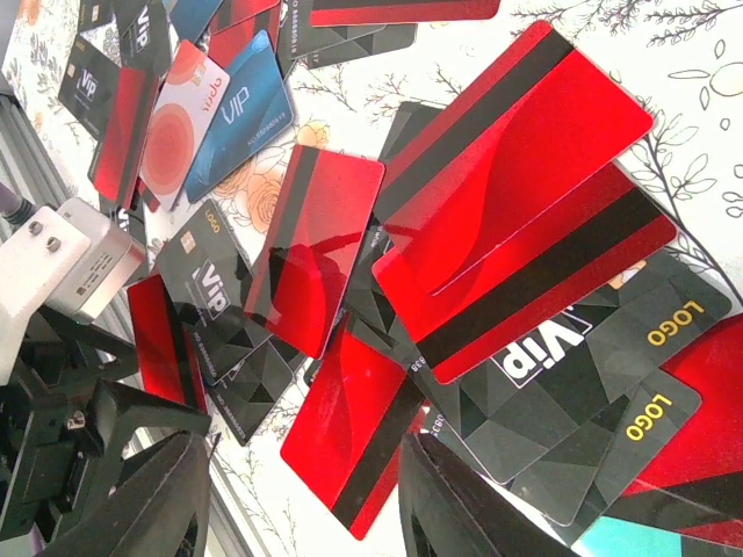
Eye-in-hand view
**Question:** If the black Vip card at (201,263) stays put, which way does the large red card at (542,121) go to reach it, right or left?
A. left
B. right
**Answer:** A. left

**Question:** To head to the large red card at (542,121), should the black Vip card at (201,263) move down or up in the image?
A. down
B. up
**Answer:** B. up

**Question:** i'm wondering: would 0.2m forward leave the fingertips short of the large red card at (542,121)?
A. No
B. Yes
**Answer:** A. No

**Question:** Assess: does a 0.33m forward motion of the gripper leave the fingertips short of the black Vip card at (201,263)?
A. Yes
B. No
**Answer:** B. No

